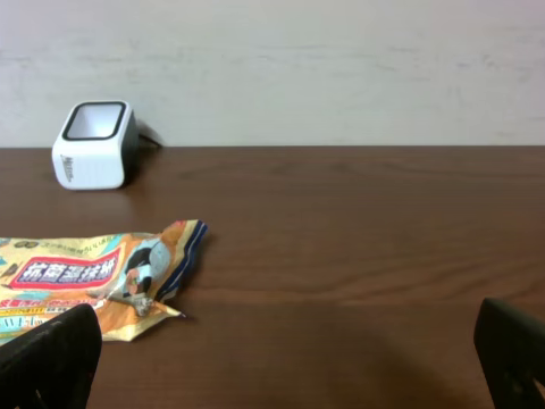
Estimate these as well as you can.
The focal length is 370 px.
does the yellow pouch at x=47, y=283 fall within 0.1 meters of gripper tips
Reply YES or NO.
NO
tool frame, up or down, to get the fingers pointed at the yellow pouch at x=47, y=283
down
